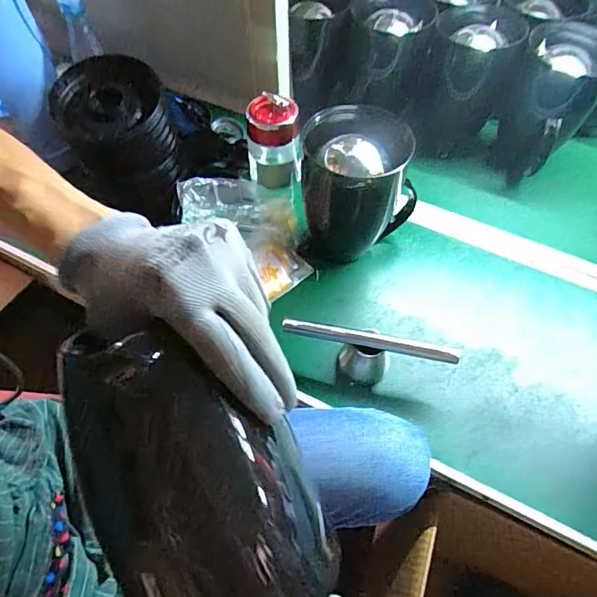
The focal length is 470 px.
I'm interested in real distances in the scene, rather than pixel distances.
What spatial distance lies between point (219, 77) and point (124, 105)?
0.22m

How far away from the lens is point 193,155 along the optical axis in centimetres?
77.0

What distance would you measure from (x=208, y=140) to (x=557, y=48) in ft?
1.86

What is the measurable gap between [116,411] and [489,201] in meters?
0.71

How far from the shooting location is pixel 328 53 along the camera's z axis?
2.763 ft

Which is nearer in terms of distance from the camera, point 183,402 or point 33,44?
point 183,402

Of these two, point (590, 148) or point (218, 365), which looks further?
point (590, 148)

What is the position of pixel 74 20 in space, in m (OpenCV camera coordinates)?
(-0.301, -0.373, 0.624)

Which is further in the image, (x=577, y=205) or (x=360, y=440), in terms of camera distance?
(x=577, y=205)

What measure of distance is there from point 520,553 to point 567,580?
68 millimetres

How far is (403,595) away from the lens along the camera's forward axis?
1.703 feet

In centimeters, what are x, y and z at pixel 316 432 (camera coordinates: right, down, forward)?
(1.7, 12.5, 43.4)

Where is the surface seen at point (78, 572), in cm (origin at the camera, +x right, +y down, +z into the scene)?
(-19.4, 24.2, 41.2)

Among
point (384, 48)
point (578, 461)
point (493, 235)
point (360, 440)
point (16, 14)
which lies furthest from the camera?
point (384, 48)

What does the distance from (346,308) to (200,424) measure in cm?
41.5

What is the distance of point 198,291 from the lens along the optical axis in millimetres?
222

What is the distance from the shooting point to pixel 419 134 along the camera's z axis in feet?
2.87

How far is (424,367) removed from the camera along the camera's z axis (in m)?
0.59

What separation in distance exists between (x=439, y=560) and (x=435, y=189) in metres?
0.62

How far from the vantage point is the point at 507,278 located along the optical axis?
669 millimetres

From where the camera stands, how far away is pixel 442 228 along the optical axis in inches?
28.63

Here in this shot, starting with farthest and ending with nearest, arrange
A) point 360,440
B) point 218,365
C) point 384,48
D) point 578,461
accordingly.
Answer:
point 384,48 → point 578,461 → point 360,440 → point 218,365

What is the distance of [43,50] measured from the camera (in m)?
0.64
